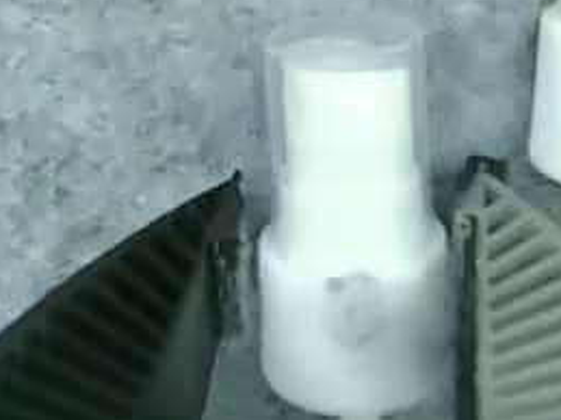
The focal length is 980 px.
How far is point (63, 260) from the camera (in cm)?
12.9
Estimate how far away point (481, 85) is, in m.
0.117
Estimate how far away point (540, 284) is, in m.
0.101
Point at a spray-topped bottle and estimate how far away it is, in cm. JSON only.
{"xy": [354, 269], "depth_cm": 10.1}
